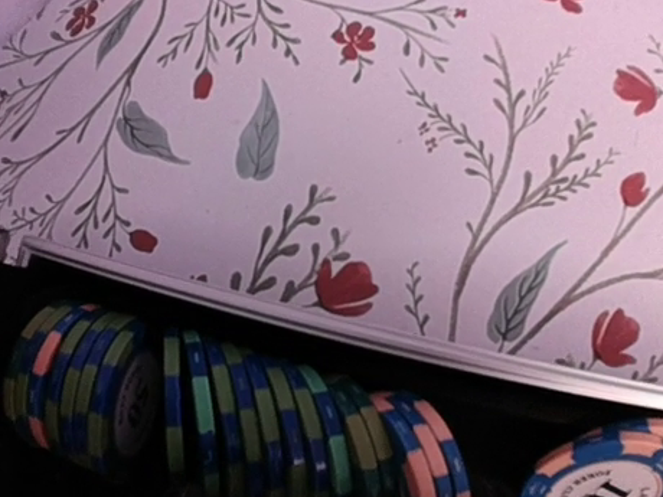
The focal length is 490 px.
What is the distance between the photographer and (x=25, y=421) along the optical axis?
0.313 ft

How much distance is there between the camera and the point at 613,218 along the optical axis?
11.9 centimetres

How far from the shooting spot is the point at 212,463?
0.086m

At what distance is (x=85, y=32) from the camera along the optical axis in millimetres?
160

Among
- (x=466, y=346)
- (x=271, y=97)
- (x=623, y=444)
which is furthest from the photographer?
(x=271, y=97)

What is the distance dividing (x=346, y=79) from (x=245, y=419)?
98mm

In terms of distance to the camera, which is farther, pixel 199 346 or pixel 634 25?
pixel 634 25

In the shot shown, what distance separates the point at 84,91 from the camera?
0.507 ft

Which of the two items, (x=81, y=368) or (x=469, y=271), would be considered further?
(x=469, y=271)

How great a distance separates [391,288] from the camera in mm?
126

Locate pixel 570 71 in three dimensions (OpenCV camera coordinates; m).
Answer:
(0.070, -0.053, 0.128)

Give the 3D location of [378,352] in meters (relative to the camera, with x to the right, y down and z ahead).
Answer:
(0.011, 0.025, 0.116)

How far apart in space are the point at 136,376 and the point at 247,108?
0.084 meters

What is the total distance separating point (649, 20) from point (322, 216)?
0.410 feet

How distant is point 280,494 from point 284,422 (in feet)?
0.048

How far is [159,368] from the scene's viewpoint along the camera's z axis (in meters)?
0.106

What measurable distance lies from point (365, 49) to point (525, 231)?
0.070m

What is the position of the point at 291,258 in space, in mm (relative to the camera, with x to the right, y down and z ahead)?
(-11, 3, 132)

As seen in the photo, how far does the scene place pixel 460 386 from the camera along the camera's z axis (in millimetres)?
111

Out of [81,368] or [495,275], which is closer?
[81,368]

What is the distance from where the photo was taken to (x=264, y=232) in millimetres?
134

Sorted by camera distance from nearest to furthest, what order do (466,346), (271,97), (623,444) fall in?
(623,444)
(466,346)
(271,97)

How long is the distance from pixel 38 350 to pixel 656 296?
0.514 ft
